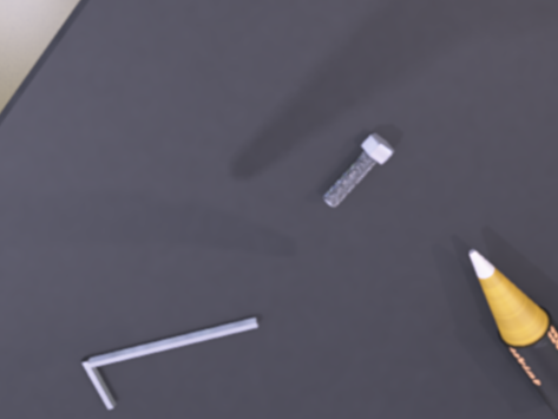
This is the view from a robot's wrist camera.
Between the hex key seen at (x=156, y=347) and pixel (x=2, y=125), the one more in the foreground is pixel (x=2, y=125).
Measured from the camera, the closer of the bolt seen at (x=360, y=168) and pixel (x=542, y=406) is the bolt seen at (x=360, y=168).
Of pixel (x=399, y=14) and the marker seen at (x=543, y=353), the camera is farther from the marker seen at (x=543, y=353).
From the look of it, pixel (x=11, y=109) is 0.190 m from the camera.
Pixel (x=210, y=194) has a depth from the camera of 0.208 m.
In this image, the depth of pixel (x=447, y=314) is roughly 0.237 m.
